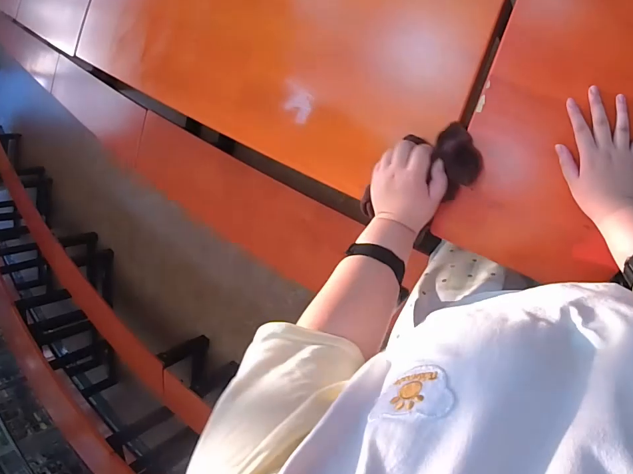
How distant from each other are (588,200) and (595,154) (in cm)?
5.7

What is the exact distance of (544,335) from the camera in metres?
0.235

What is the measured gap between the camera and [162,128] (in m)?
1.381

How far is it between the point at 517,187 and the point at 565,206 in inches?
2.69

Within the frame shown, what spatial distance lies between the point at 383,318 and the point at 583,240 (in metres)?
0.280

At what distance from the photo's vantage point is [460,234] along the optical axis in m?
0.527

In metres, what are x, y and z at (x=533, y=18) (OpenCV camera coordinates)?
(0.265, -0.279, 0.412)

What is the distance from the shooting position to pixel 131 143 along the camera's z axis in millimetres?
1605

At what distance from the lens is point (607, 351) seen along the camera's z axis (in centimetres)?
20.4

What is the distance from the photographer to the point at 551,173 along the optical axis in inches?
17.67

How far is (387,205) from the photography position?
510 millimetres

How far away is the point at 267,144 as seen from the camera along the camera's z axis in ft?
2.180

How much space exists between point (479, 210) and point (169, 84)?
663mm

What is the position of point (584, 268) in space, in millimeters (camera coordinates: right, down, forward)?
(346, 52, 456)

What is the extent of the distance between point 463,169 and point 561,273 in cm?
19.6

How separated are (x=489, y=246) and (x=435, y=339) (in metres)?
0.296

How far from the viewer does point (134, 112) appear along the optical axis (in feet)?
4.886

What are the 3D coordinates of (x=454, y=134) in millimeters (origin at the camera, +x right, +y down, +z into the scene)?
(173, -129, 485)
